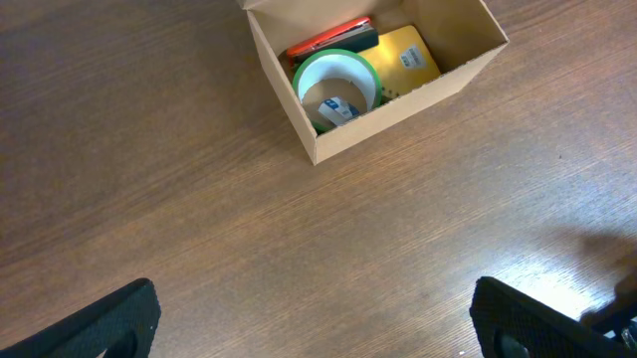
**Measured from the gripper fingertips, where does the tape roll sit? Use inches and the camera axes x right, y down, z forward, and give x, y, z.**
[0.6, -6.2, 9.8]

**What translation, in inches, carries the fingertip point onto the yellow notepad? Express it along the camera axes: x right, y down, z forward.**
[3.7, -6.6, 10.4]

